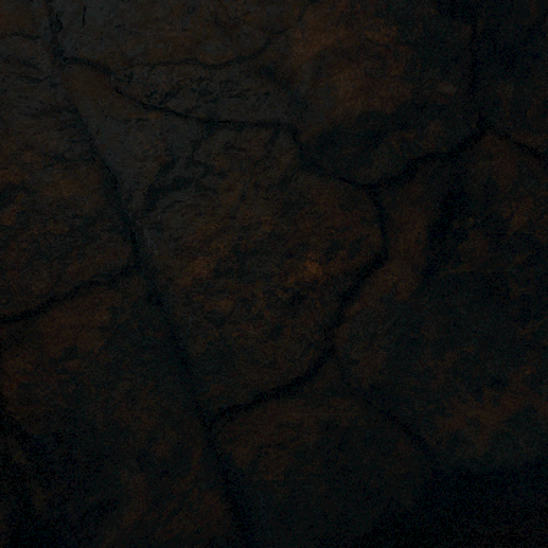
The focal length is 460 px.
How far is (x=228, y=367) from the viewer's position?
3383 millimetres

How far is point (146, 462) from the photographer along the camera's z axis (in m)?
3.16

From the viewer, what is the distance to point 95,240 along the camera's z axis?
3.61 metres

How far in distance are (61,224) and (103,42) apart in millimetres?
1275

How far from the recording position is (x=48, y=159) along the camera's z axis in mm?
3568

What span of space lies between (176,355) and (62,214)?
4.30 ft

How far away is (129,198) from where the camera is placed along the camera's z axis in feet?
12.3

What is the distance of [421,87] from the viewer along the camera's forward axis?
4.03 metres

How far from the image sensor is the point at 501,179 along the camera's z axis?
3.79 meters

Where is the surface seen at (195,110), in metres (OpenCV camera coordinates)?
(-0.56, -1.16, 3.65)

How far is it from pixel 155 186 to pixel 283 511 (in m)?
2.52

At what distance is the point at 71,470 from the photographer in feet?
10.8

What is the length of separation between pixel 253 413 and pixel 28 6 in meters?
3.12

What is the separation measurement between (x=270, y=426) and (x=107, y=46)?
112 inches

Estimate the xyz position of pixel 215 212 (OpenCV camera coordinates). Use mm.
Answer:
(-424, -432, 3612)

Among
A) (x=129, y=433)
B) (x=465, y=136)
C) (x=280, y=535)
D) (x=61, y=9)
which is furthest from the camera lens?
(x=465, y=136)

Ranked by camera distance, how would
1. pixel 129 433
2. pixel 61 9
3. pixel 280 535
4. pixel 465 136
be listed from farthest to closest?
pixel 465 136 > pixel 61 9 > pixel 129 433 > pixel 280 535

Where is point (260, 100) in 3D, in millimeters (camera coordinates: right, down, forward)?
(-84, -1256, 3671)

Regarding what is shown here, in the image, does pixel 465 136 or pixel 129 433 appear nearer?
pixel 129 433

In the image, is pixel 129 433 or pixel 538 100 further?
pixel 538 100

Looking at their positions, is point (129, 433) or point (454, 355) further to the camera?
point (454, 355)

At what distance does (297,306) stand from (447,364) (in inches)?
51.2

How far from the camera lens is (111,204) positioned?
12.3 feet
